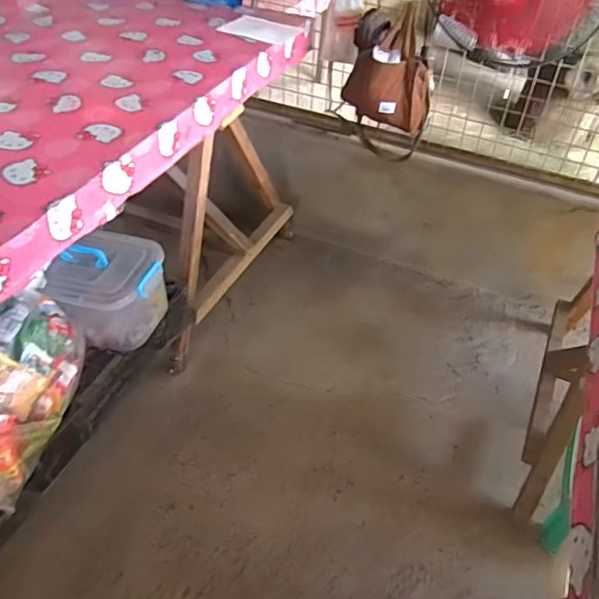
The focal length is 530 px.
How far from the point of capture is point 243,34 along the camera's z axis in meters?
1.51

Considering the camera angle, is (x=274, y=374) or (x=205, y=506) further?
(x=274, y=374)

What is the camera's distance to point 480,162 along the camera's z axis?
1.76m

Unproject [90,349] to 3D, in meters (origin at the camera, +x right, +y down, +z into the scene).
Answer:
(-0.524, 0.130, 1.408)

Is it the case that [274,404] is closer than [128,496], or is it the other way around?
[128,496]

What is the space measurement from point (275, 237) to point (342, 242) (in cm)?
26.9

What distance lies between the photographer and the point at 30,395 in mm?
1101

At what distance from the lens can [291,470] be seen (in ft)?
4.89

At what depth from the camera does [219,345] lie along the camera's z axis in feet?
5.93

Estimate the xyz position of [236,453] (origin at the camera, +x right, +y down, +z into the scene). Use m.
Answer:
(-0.171, 0.438, 1.525)

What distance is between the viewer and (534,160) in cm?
168.3

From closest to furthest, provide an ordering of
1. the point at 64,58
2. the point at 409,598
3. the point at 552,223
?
the point at 409,598 < the point at 64,58 < the point at 552,223

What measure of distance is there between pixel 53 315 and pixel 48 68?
2.002 feet

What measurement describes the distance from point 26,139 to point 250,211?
2.807 ft

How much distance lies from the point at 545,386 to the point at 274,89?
1.32 metres

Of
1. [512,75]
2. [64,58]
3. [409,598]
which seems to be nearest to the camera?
[409,598]

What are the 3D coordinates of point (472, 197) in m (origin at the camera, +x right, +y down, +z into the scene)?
(0.626, -0.364, 1.842)

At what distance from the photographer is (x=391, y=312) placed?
186.1cm

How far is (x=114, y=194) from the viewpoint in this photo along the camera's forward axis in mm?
1061

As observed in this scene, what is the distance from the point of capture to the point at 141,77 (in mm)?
1301

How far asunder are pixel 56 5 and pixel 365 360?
143.9 cm

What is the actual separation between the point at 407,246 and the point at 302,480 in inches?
38.87

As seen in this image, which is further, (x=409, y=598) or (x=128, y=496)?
(x=128, y=496)
